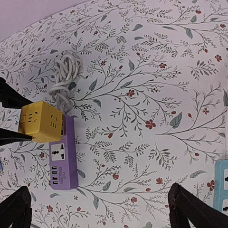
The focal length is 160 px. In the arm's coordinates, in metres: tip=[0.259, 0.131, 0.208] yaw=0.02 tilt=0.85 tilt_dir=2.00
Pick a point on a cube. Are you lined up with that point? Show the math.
Cube: at (41, 121)
Going straight down, the gripper lands at: (146, 175)
Offset right in the image ≈ -0.142 m
Offset up in the image ≈ 0.091 m
Image right, in the arm's axes = (cos(yaw), sin(yaw)) = (cos(0.02), sin(0.02)) = (1.000, 0.020)
Image up, in the arm's axes = (-sin(yaw), cos(yaw)) = (-0.020, 1.000)
Move = offset right × image right + offset up × image up = -0.142 × (1.000, 0.020) + 0.091 × (-0.020, 1.000) = (-0.144, 0.088) m
New position = tip + move = (0.259, 0.131) + (-0.144, 0.088) = (0.115, 0.219) m
Length of the move = √((-0.144)² + 0.088²) = 0.169 m
Lined up (within 0.02 m)? 0.169 ≥ 0.02, so no
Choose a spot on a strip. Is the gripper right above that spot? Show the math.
Strip: at (61, 159)
Going straight down, the gripper lands at: (146, 175)
Offset right in the image ≈ -0.158 m
Offset up in the image ≈ 0.035 m
Image right, in the arm's axes = (cos(yaw), sin(yaw)) = (cos(0.02), sin(0.02)) = (1.000, 0.020)
Image up, in the arm's axes = (-sin(yaw), cos(yaw)) = (-0.020, 1.000)
Move = offset right × image right + offset up × image up = -0.158 × (1.000, 0.020) + 0.035 × (-0.020, 1.000) = (-0.159, 0.032) m
New position = tip + move = (0.259, 0.131) + (-0.159, 0.032) = (0.100, 0.163) m
Length of the move = √((-0.159)² + 0.032²) = 0.162 m
Lined up (within 0.02 m)? 0.162 ≥ 0.02, so no
